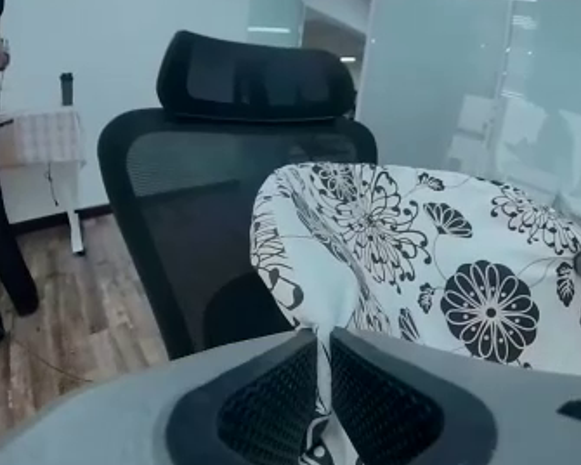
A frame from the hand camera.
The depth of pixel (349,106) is 0.46 m.
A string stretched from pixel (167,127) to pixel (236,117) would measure 0.11 m.
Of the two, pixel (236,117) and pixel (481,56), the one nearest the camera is pixel (236,117).
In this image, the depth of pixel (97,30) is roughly 1.24 m.
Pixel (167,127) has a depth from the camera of 0.35 m.
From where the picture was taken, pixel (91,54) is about 1.30 m away.
